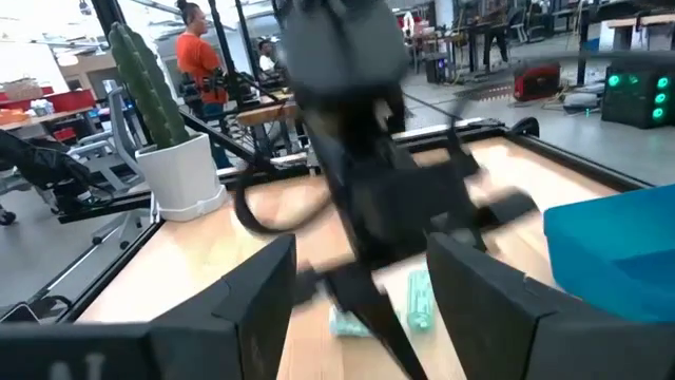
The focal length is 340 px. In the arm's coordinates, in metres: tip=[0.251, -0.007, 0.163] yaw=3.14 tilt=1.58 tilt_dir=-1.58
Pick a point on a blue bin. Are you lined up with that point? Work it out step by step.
Blue bin: pixel (610, 233)
Spot straight below the gripper: below the picture
Gap right in the picture ≈ 0.235 m
Gap up in the picture ≈ 0.200 m
Picture right, in the arm's axes = (cos(yaw), sin(yaw)) = (cos(3.14), sin(3.14)) = (-1.000, 0.002)
Picture up, in the arm's axes = (-sin(yaw), cos(yaw)) = (-0.002, -1.000)
Move = gap right × picture right + gap up × picture up = 0.235 × (-1.000, 0.002) + 0.200 × (-0.002, -1.000) = (-0.235, -0.200) m
Goal = tip + move = (0.251, -0.007) + (-0.235, -0.200) = (0.016, -0.207) m
Length of the move = √((-0.235)² + (-0.200)²) = 0.309 m
Lined up (within 0.02 m)? 0.309 ≥ 0.02, so no
